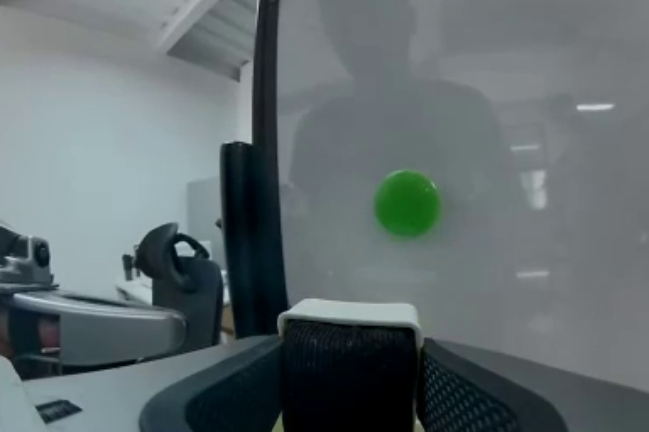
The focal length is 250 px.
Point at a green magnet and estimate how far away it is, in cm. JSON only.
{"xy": [406, 201], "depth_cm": 11.5}
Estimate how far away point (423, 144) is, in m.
0.12
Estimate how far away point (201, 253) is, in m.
0.75
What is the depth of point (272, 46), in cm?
15.7
